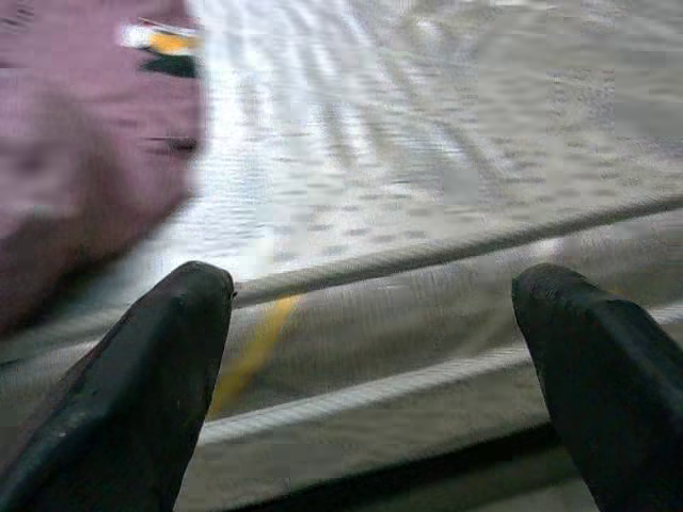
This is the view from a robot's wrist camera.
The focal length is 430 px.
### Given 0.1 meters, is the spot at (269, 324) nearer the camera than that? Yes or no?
no

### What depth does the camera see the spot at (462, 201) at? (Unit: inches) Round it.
Maybe 10 inches.

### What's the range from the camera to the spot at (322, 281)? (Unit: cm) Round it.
Approximately 23 centimeters.

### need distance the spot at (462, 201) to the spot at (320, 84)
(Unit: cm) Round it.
I'd say 19 centimeters.

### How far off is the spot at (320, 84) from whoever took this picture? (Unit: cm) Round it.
It's roughly 39 centimeters from the lens.

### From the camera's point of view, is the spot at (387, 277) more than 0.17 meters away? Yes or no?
yes

